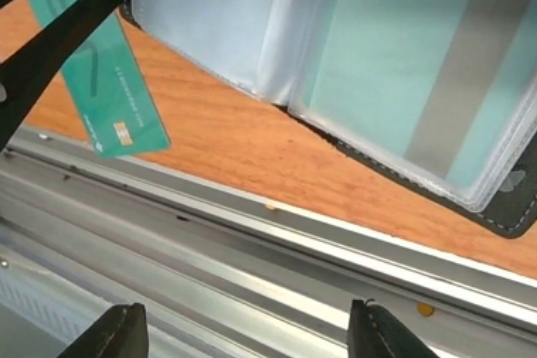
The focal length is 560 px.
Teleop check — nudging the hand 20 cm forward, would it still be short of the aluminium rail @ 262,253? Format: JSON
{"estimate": false}
